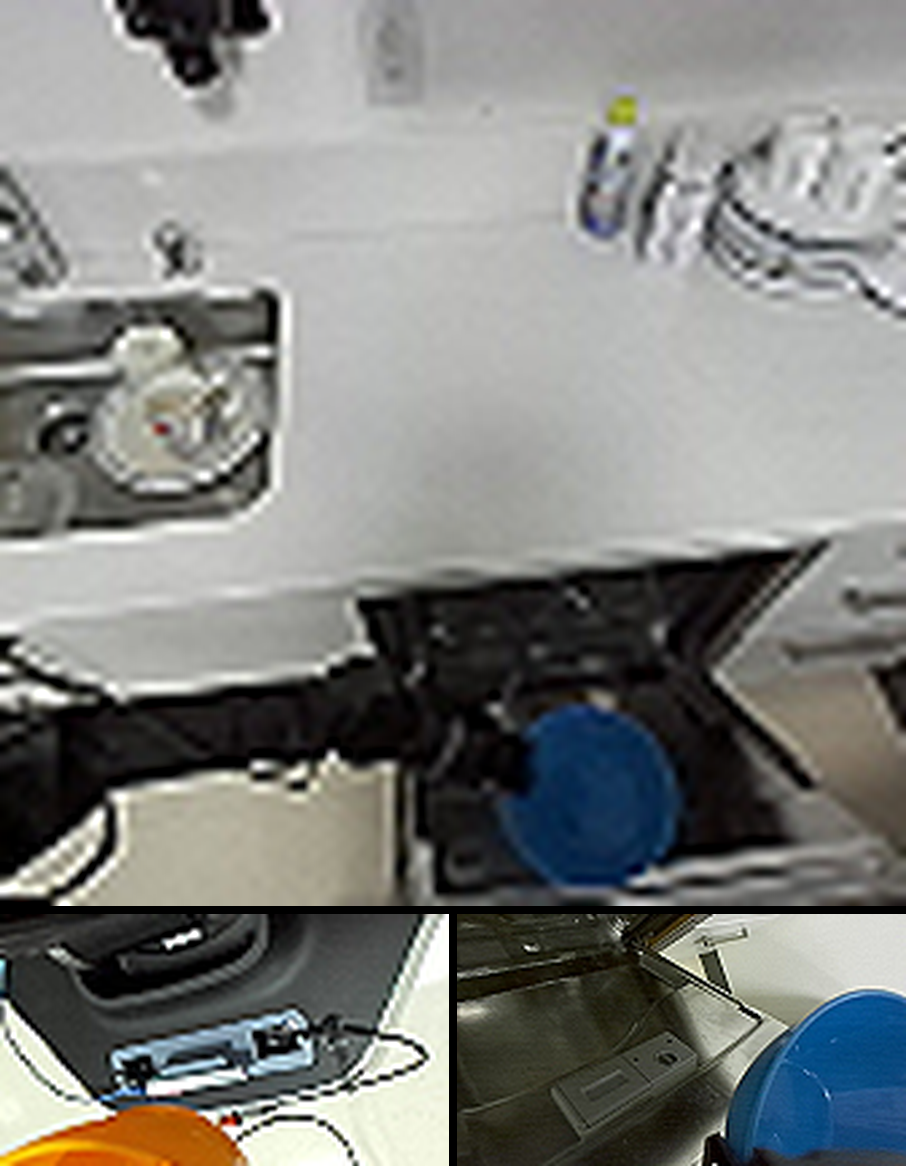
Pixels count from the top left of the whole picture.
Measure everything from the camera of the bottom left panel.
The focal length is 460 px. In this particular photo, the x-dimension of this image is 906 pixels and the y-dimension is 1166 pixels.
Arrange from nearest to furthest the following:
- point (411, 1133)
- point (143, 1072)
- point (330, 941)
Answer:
1. point (330, 941)
2. point (143, 1072)
3. point (411, 1133)

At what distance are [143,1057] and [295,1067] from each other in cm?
16.6

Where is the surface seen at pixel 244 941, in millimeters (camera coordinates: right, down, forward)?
(19, -96, 449)

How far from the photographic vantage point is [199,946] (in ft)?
1.567

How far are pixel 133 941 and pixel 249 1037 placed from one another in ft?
0.452

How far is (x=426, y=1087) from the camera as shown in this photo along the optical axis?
73.3 centimetres

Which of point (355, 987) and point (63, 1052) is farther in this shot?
point (63, 1052)

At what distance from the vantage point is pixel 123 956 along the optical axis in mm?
506

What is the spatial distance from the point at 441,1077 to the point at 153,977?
1.587 feet

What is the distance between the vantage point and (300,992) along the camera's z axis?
15.97 inches

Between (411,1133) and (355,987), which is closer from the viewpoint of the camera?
(355,987)

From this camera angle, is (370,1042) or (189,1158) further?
(370,1042)

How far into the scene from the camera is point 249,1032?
0.431 metres

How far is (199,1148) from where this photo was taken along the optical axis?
141 millimetres

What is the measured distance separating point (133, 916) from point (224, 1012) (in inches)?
4.82

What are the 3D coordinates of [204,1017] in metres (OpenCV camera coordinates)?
(-0.020, -0.022, 0.447)

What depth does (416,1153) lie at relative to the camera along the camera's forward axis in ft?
2.547

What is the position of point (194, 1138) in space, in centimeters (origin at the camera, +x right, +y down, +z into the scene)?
(-1.0, 3.2, 14.8)

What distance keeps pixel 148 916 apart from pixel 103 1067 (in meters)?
0.207

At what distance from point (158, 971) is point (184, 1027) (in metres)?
0.076

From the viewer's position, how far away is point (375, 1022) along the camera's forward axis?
39.0cm

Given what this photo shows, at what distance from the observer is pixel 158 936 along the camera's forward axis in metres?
0.395

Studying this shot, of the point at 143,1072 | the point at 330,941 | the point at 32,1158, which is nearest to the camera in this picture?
the point at 32,1158
